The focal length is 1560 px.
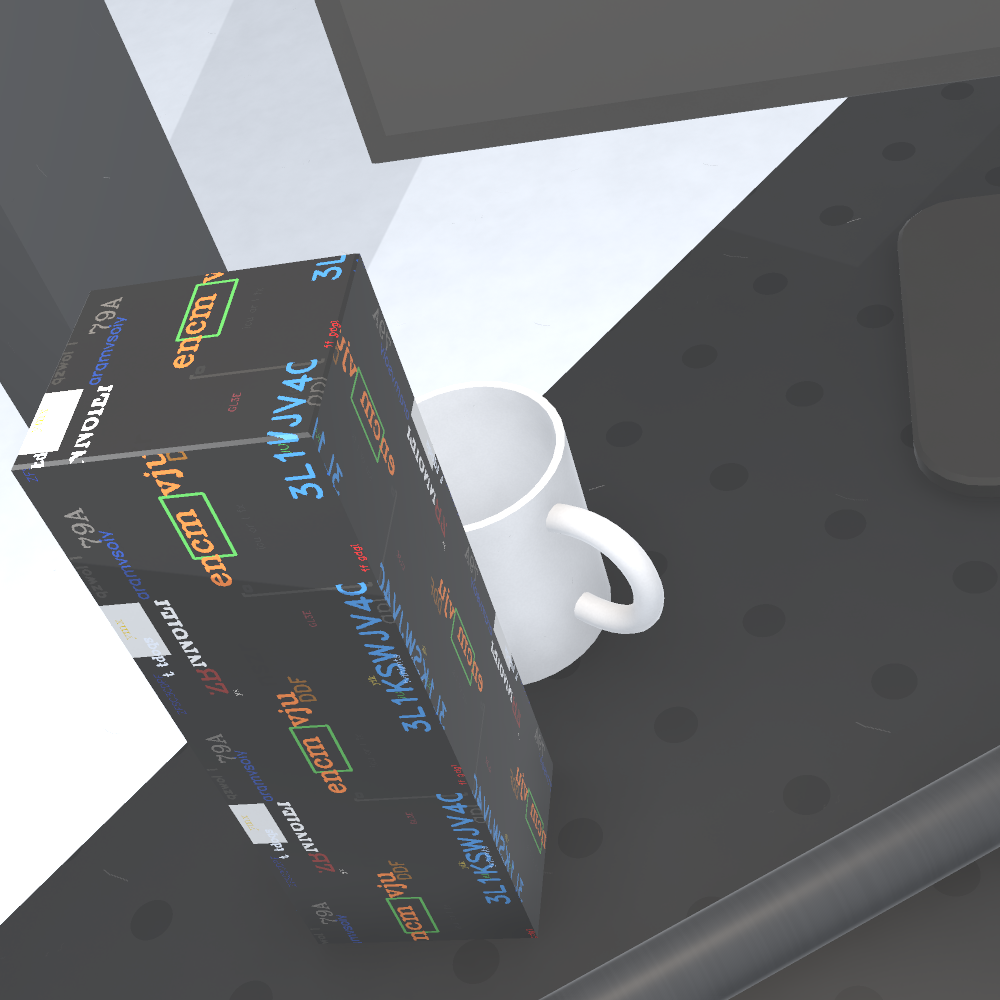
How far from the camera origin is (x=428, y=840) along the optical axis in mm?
444

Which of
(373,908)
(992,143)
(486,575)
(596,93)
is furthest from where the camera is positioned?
(992,143)

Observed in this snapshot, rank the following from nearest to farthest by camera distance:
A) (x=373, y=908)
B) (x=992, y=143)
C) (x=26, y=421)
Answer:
(x=373, y=908) → (x=992, y=143) → (x=26, y=421)

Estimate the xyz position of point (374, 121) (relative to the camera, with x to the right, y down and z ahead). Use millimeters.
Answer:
(-46, -138, 568)

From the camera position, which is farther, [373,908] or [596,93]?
[596,93]

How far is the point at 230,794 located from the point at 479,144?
260 millimetres

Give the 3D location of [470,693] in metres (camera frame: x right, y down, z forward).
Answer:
(-0.008, 0.054, 0.432)

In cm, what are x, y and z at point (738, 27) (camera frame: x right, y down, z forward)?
(8.0, -15.9, 52.3)

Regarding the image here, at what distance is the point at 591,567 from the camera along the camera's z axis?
543 mm

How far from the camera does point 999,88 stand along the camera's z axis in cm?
72.9

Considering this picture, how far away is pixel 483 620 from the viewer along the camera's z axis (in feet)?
1.49

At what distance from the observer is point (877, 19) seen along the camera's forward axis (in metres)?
0.52

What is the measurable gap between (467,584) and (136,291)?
12.3 cm

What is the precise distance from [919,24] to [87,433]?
317mm

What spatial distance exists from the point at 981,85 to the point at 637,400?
0.816 feet

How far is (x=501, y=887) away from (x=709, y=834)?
0.07 meters

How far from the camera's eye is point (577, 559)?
53.1 centimetres

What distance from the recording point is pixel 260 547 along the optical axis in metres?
0.36

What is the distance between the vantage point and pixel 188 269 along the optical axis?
1.82 meters

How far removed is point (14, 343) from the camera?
1903 mm

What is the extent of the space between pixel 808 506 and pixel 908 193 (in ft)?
0.63

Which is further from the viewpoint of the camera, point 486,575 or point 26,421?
point 26,421
